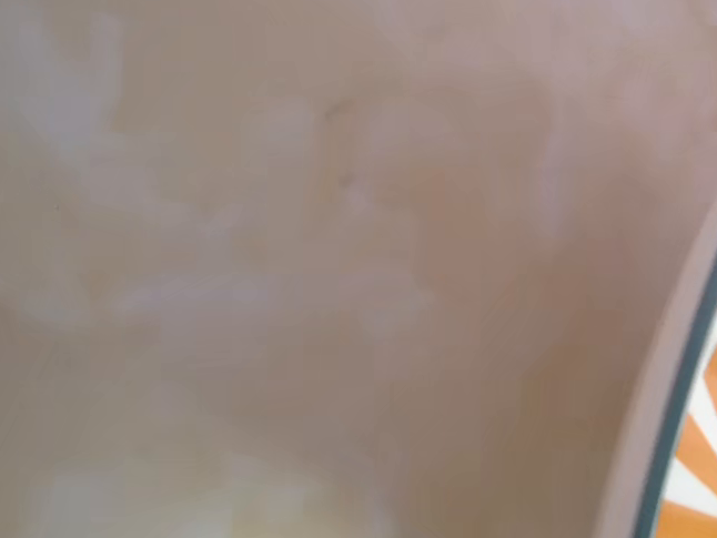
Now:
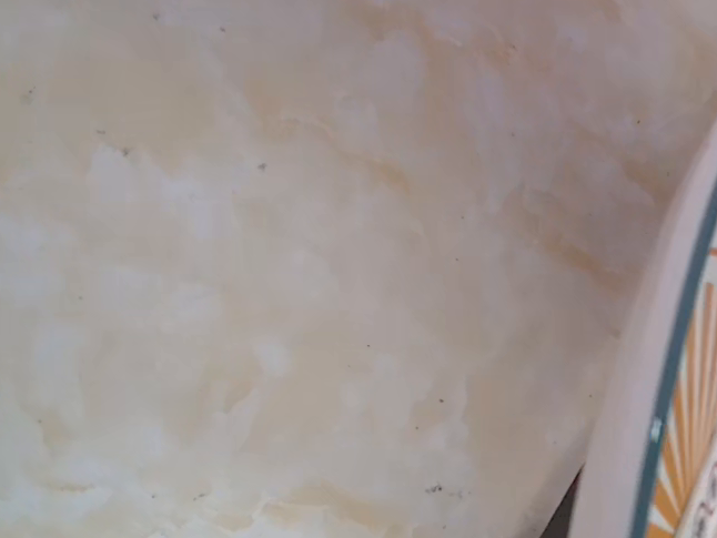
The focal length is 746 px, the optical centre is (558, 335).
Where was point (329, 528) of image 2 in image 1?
out of view
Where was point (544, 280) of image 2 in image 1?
out of view
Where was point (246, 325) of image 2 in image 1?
out of view
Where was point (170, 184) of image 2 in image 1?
out of view
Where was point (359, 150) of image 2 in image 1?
out of view
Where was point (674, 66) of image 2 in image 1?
out of view
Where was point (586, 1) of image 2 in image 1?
out of view
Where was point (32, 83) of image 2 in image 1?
out of view
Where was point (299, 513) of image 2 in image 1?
out of view
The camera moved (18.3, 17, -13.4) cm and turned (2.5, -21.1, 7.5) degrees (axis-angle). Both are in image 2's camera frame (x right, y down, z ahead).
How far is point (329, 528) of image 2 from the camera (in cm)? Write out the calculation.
Same point in image 1: out of view, so can't triangulate
Estimated depth: about 30.9 cm
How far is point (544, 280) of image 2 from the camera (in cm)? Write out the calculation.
Same point in image 1: out of view, so can't triangulate
Estimated depth: about 34.8 cm
